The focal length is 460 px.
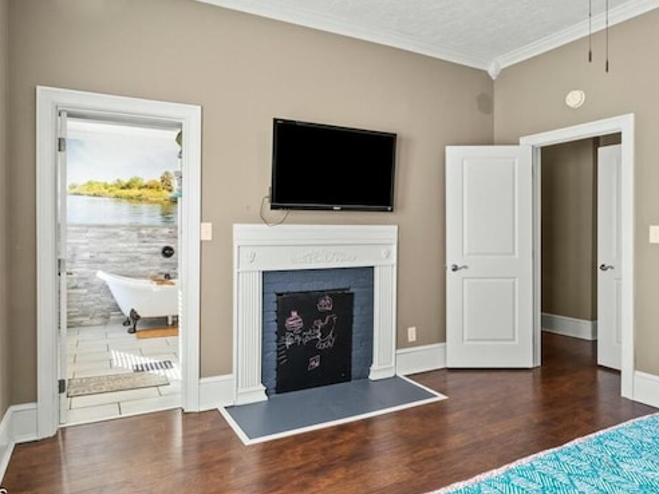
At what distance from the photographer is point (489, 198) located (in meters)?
4.13

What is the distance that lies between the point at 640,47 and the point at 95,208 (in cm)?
579

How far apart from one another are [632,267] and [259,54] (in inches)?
125

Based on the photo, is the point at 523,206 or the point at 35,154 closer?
the point at 35,154

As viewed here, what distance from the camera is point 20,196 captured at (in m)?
2.64

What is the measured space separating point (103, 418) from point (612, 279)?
4.40m

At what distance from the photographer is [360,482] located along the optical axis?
230cm

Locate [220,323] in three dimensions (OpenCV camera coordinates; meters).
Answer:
(-0.78, 0.54, 3.24)

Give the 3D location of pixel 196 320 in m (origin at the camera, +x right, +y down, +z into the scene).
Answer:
(-0.92, 0.51, 3.13)

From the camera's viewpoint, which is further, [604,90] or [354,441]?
[604,90]

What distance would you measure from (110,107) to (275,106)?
115 cm

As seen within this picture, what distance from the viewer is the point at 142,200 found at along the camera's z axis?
5.91 meters

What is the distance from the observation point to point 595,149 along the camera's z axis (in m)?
5.33

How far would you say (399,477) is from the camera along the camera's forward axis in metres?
2.36

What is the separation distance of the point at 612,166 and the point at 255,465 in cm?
406

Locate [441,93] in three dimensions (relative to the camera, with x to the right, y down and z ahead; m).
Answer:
(1.03, -1.43, 4.21)

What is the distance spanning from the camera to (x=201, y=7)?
10.1 feet

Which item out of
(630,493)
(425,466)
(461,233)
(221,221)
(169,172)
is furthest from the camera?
(169,172)

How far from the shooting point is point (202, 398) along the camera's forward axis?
3160 millimetres

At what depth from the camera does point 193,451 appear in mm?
2572

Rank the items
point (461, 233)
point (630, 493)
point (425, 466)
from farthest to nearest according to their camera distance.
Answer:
point (461, 233)
point (425, 466)
point (630, 493)

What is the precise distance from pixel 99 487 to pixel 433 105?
12.4ft
